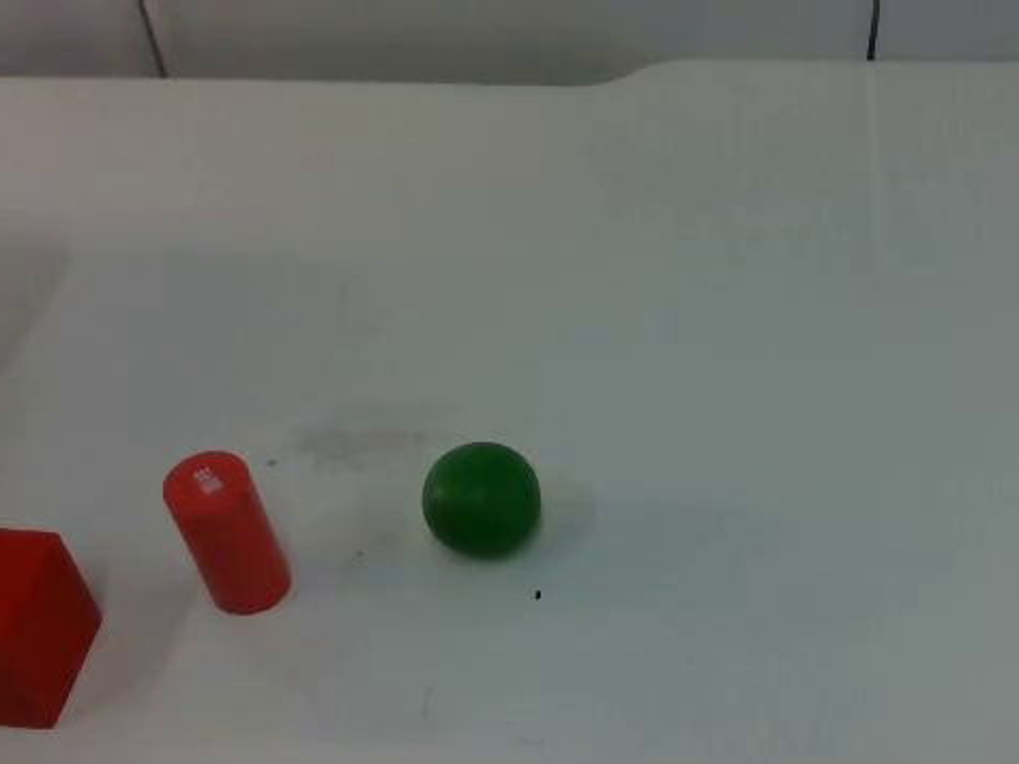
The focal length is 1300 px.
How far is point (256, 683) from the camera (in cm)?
46.3
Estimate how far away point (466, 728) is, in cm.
45.0
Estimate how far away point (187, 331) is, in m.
0.586
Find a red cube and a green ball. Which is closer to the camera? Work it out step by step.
Red cube: pixel (33, 625), depth ≈ 43.1 cm
Green ball: pixel (479, 496), depth ≈ 47.5 cm
Compare the depths: 43.1 < 47.5
Closer: red cube
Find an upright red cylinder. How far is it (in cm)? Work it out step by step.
Location: (226, 533)
Edge pixels: (190, 551), (264, 515)
Size in the image = √((264 - 190)² + (551 - 515)²) = 82 px
True size ≈ 2.7 cm
Depth = focal length · true size / size in the image = 1300 · 2.7 / 82 = 42.8 cm
